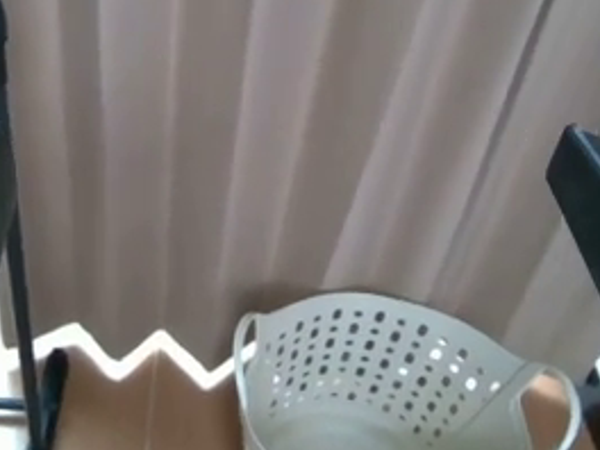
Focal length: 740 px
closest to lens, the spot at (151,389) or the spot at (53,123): spot at (53,123)
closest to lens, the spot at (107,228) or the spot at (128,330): spot at (107,228)
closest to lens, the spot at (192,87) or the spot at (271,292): spot at (192,87)
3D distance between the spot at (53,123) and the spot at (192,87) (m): 0.22
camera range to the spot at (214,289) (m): 1.22
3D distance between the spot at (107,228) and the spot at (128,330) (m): 0.27
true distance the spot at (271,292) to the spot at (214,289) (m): 0.11
